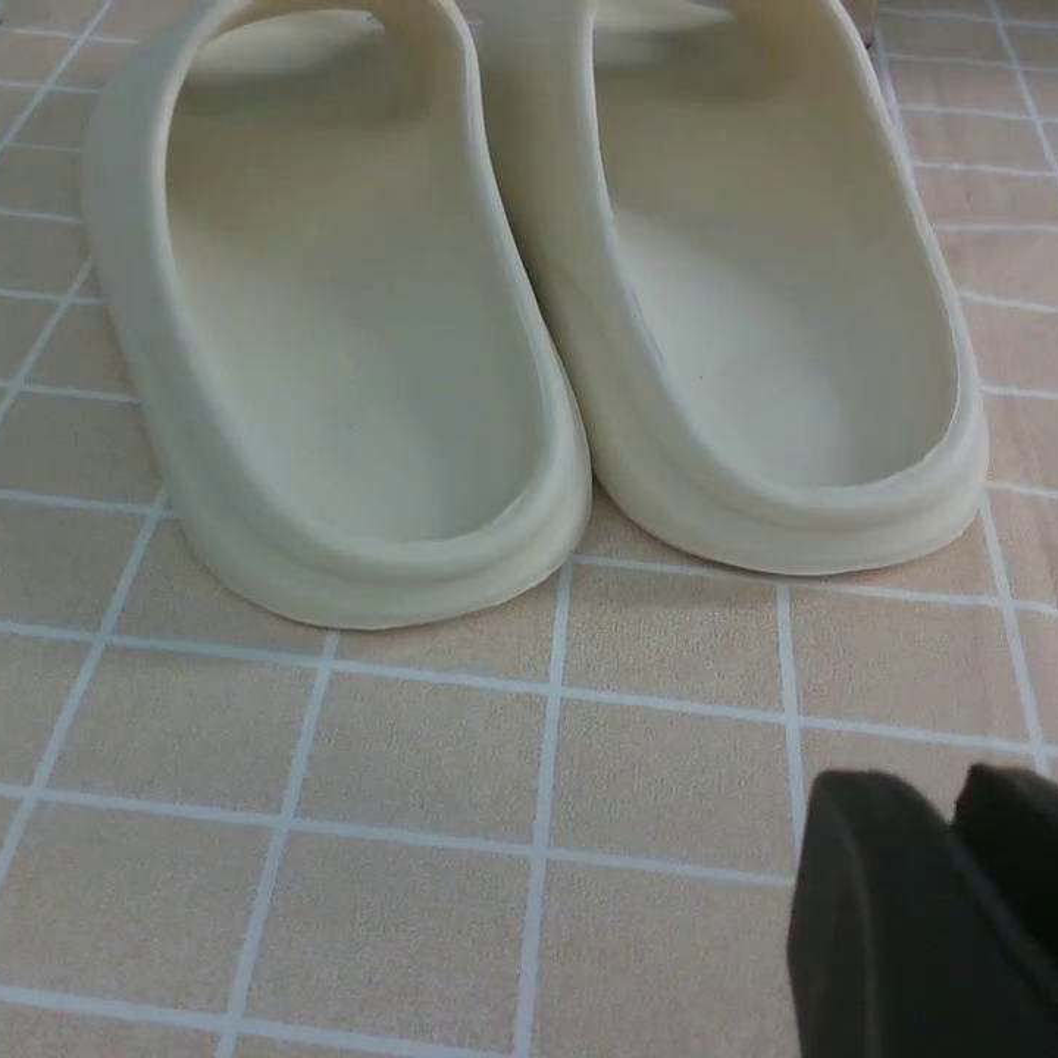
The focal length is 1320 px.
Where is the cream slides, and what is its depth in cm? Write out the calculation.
Location: (519, 299)
Edge pixels: (120, 335), (927, 235)
Span in the image = sqrt((927 - 120)^2 + (335 - 235)^2) = 813 px
Real span: about 19.9 cm
Distance from the camera = focal length * real span / span in the image = 1320 * 19.9 / 813 = 32.3 cm
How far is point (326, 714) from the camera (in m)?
0.272
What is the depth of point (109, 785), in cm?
25.9
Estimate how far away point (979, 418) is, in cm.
29.6
